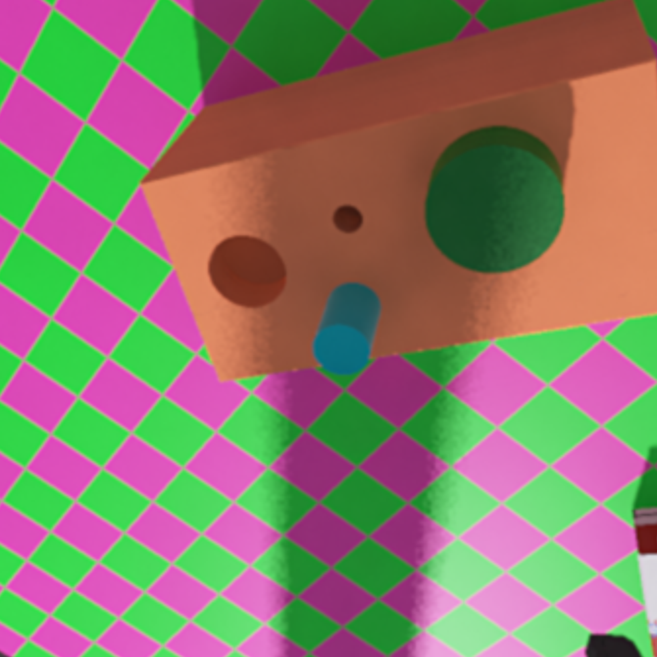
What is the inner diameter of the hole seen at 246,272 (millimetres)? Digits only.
21
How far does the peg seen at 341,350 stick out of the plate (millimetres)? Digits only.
21
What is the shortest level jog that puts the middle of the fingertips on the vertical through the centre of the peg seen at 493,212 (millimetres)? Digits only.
40
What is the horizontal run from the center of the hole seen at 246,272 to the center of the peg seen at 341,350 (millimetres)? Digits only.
29
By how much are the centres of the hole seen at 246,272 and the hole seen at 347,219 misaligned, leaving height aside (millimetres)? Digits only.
31
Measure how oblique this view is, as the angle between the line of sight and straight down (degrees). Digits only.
32
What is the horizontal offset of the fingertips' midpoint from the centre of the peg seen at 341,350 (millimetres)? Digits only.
7
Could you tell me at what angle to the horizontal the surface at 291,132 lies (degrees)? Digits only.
90
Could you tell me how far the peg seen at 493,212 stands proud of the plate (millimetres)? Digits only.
12
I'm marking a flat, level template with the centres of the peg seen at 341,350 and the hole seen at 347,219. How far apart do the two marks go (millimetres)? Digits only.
24
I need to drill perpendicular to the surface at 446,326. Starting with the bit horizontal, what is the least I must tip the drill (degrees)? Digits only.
90
